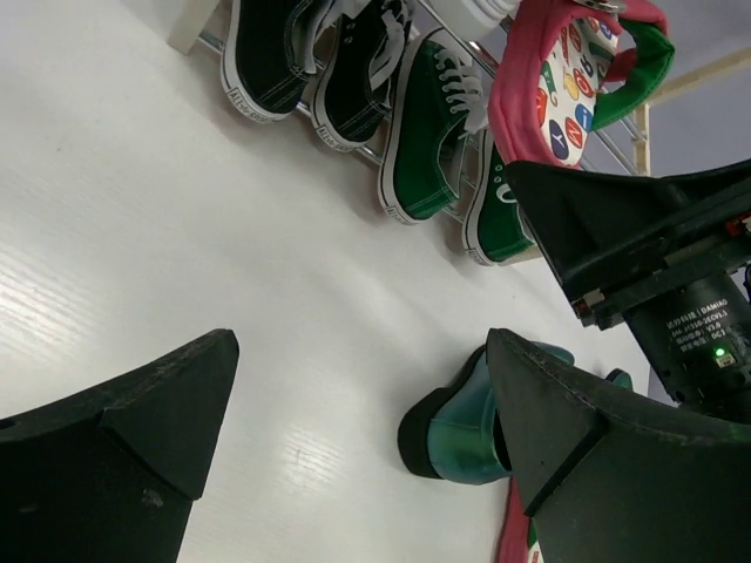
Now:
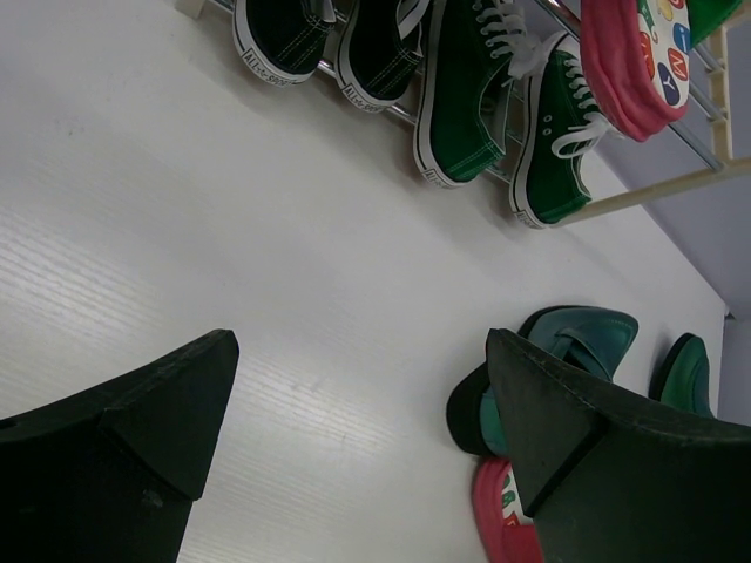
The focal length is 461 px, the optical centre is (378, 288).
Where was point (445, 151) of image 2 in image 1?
[406, 191]
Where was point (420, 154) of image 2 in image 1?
[383, 191]
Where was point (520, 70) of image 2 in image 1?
[475, 127]
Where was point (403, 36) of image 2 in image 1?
[373, 88]
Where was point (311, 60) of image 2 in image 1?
[291, 102]
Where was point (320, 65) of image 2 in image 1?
[298, 105]
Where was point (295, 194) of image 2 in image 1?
[266, 220]
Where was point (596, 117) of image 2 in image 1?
hidden
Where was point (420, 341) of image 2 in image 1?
[375, 364]
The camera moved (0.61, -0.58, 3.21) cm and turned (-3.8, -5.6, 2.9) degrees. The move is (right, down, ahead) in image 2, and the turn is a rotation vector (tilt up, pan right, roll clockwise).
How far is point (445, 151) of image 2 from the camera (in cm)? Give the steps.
In image 1: (406, 191)
Lens distortion: small
Corrected for the turn = (406, 191) rotated by (3.8, 5.6, -2.9) degrees = (447, 155)
Disparity in y = 155 − 151 = 4 px, too small to triangulate
Estimated depth ≈ 40.2 cm
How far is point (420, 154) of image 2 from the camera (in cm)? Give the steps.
In image 1: (383, 191)
Lens distortion: small
Corrected for the turn = (383, 191) rotated by (3.8, 5.6, -2.9) degrees = (423, 157)
Disparity in x = 423 − 420 = 3 px, too small to triangulate
Estimated depth ≈ 42.0 cm
